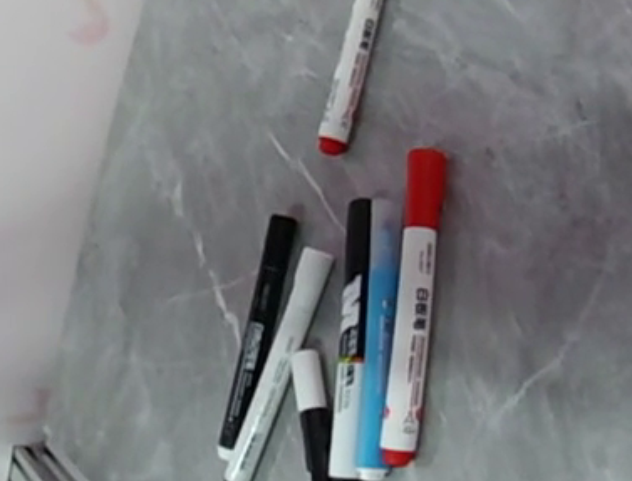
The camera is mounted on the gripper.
Looking through the camera, the spot at x=488, y=206 is about 310 mm away.
The picture puts the spot at x=309, y=428 at a depth of 345 mm.
When the spot at x=284, y=325 and the spot at x=475, y=104 are compared by camera distance, the farther is the spot at x=284, y=325.
